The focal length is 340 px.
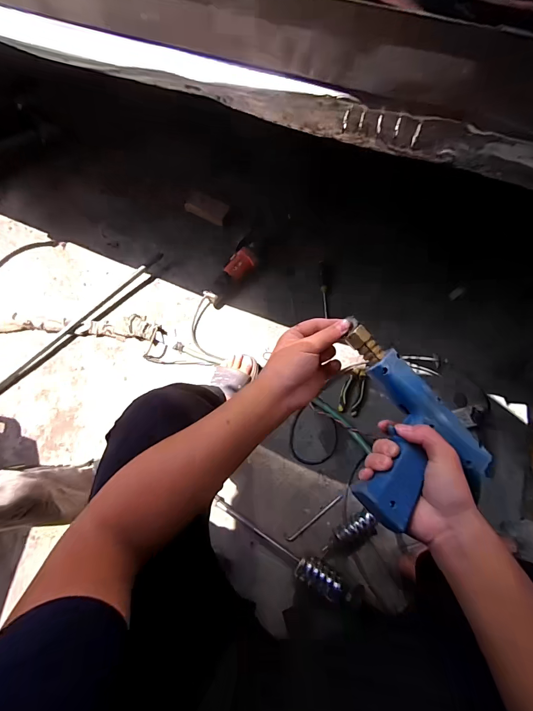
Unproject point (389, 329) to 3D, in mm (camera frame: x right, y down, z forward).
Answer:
(396, -83, 1098)

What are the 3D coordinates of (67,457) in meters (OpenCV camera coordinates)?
(-0.526, 0.271, 0.912)

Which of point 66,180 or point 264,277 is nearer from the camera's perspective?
point 264,277

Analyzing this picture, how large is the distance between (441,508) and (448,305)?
82.1cm

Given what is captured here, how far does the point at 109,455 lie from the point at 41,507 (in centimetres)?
18.5

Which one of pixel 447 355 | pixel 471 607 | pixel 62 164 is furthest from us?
pixel 62 164

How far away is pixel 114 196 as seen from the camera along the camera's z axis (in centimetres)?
119.4

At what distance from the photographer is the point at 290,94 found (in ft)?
1.419

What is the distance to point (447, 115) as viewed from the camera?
0.390 m

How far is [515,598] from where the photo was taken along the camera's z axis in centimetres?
31.1

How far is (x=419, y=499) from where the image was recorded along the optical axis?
36.1cm

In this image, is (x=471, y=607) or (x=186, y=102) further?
(x=186, y=102)

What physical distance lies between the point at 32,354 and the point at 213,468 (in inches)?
35.23

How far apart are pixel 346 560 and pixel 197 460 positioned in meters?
0.699

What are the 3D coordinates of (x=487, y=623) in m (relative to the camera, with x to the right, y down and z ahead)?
(0.207, 0.251, 0.323)

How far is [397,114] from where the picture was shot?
407mm

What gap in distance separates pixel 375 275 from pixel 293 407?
2.764 feet

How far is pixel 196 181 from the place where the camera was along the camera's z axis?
1222mm

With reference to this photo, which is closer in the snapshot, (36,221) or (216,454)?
(216,454)

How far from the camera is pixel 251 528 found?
843 mm

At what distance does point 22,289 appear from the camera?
1052 millimetres

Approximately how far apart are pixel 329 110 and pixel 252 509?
0.825 m

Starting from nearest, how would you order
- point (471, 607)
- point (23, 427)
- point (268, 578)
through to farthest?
point (471, 607)
point (268, 578)
point (23, 427)
